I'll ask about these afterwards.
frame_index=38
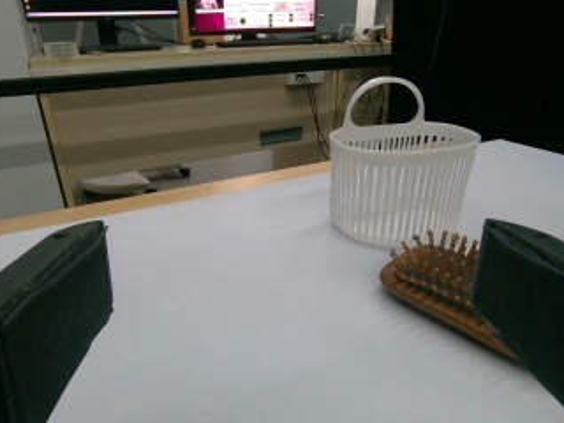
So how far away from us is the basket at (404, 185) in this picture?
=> The distance between the lens and the basket at (404, 185) is 333 millimetres.
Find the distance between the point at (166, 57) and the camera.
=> The point at (166, 57) lies at roughly 1312 millimetres from the camera.
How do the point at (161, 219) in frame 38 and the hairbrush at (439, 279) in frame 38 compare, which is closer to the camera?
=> Between the hairbrush at (439, 279) in frame 38 and the point at (161, 219) in frame 38, the nearer to the camera turns out to be the hairbrush at (439, 279) in frame 38.
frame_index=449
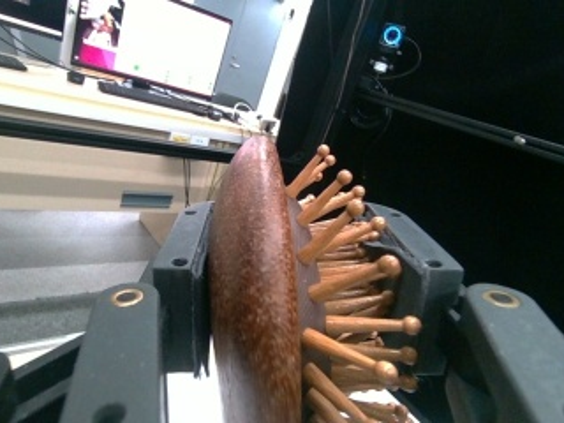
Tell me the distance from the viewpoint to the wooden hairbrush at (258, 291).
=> The image puts the wooden hairbrush at (258, 291) at a depth of 72 millimetres.
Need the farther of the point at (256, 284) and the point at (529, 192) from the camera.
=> Out of the point at (256, 284) and the point at (529, 192), the one further from the camera is the point at (529, 192).
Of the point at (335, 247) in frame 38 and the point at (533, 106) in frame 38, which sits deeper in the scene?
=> Of the point at (335, 247) in frame 38 and the point at (533, 106) in frame 38, the more distant from the viewpoint is the point at (533, 106) in frame 38.
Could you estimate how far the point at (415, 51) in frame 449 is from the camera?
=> The distance from the camera to the point at (415, 51) in frame 449 is 1337 millimetres.
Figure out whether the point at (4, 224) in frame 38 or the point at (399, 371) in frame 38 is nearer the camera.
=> Between the point at (4, 224) in frame 38 and the point at (399, 371) in frame 38, the nearer to the camera turns out to be the point at (399, 371) in frame 38.
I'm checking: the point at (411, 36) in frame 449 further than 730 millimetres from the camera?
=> Yes
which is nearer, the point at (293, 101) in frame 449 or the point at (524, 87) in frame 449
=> Between the point at (293, 101) in frame 449 and the point at (524, 87) in frame 449, the one more in the foreground is the point at (524, 87) in frame 449.
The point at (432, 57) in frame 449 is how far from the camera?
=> The distance from the camera to the point at (432, 57) in frame 449 is 1291 millimetres.
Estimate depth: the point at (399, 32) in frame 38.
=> Along the camera's viewing axis, the point at (399, 32) in frame 38 is 1440 millimetres out.
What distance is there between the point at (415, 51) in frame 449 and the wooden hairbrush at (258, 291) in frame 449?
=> The distance of the point at (415, 51) in frame 449 from the wooden hairbrush at (258, 291) in frame 449 is about 1456 millimetres.
